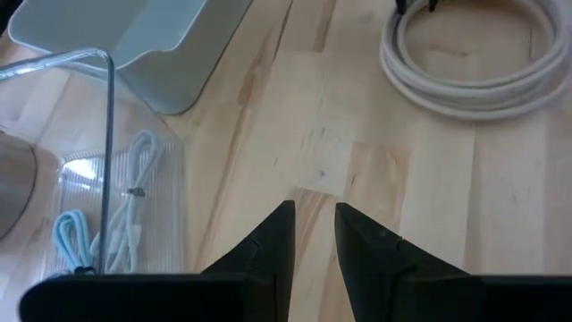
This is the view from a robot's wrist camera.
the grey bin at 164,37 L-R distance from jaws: left: 14 centimeters
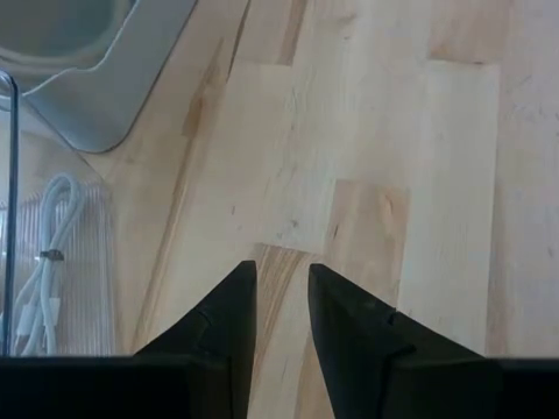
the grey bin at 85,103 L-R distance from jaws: left: 11 centimeters
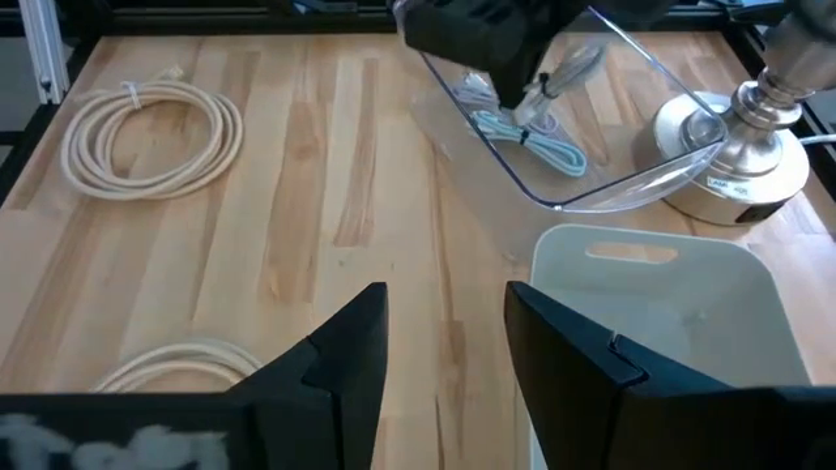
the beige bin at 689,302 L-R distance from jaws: right: 18 centimeters
